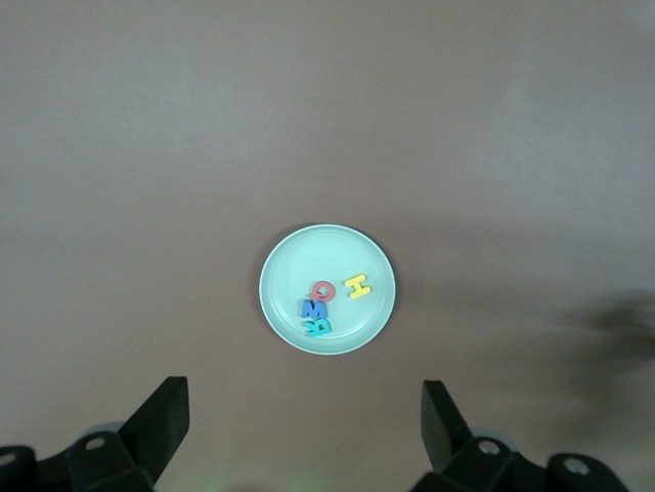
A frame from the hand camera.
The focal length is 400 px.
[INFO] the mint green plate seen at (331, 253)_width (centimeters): 19.8
